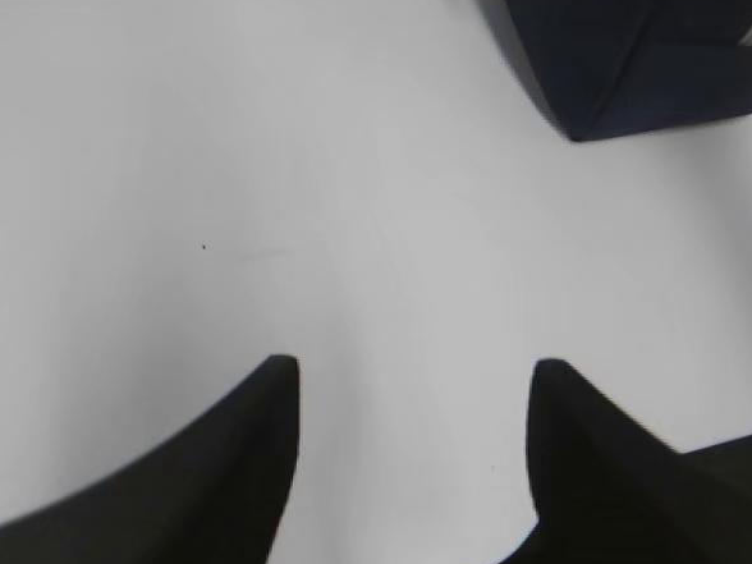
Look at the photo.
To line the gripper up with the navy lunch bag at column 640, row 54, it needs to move 11.2 centimeters right.
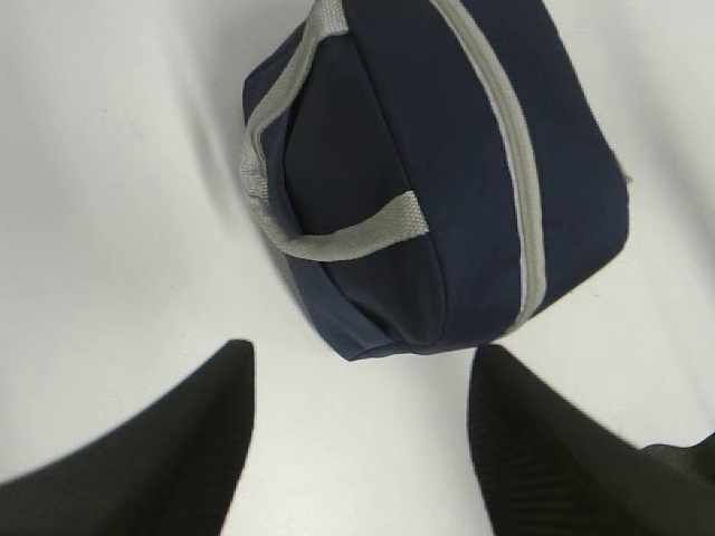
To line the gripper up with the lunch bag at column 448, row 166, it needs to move 3.8 centimeters right.
